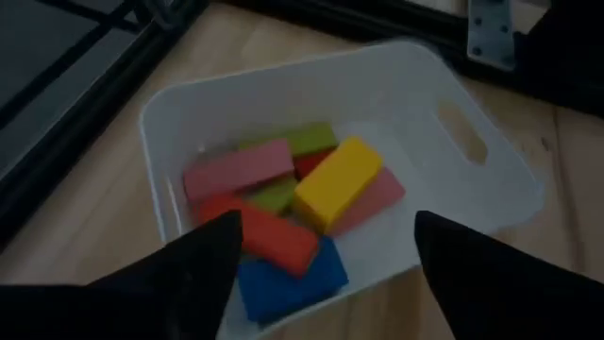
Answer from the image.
**the move, not forward, that aims the claw at the red bar block @ (277, 240) (mm)? No need to be exact.**
left 25 mm, down 37 mm

**Hey, is the hand aimed at the yellow block @ (330, 188) to within about 30 mm?**
yes

**If the gripper moves 20 mm in the direction it points, is it still short of the red bar block @ (277, 240), or not?**
yes

